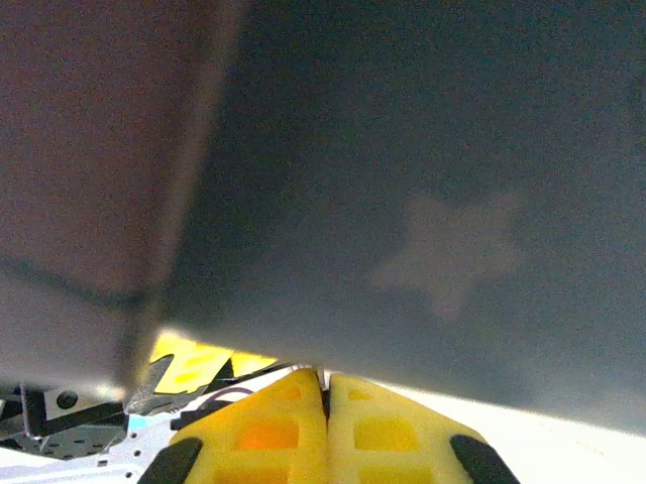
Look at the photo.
Query: If you measured from the camera, how much farther would the spot at (65,466) be than the spot at (289,396)?
A: 0.421 meters
B: 0.281 meters
C: 0.632 meters
Result: B
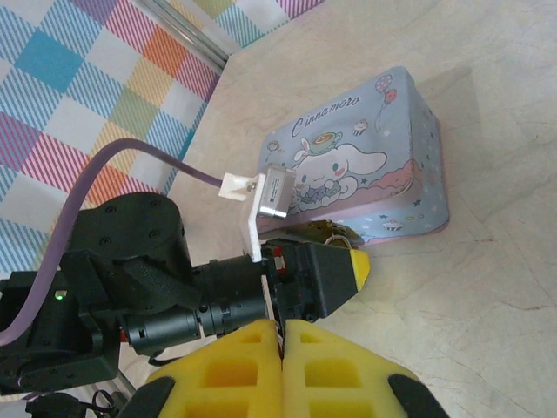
Query: If you measured from the camera, how much farther would the spot at (274,144) be than the spot at (402,183)?
A: 0.288 meters
B: 0.132 meters
Result: B
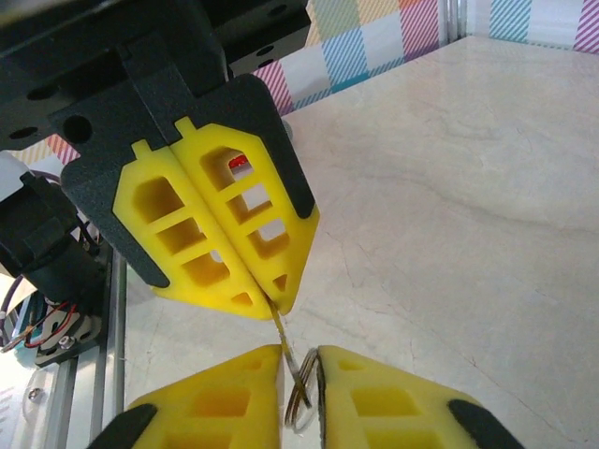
Query: If you measured from the camera, how much farther would the spot at (456,61) be than the spot at (118,108)?
A: 0.360 meters
B: 0.554 meters
Result: B
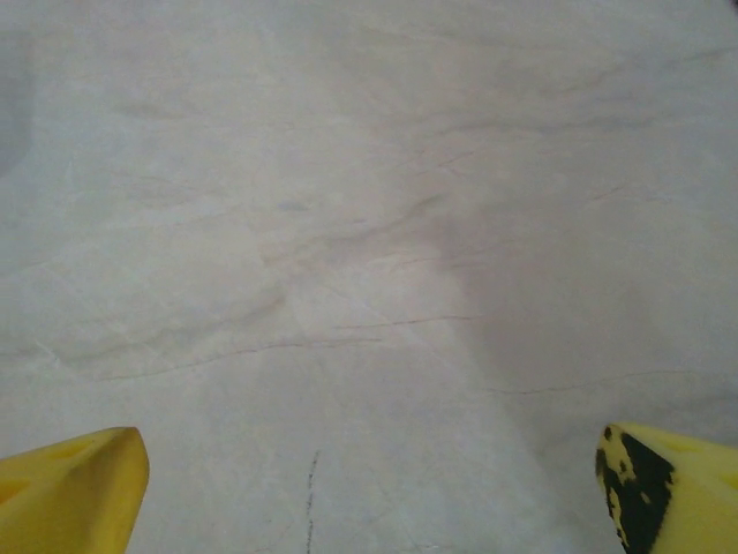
Query: If you measured from the camera, how much farther would the spot at (520,343) be than the spot at (53,523)?
A: 0.069 meters
B: 0.120 meters
C: 0.039 meters
D: 0.210 meters
Result: B
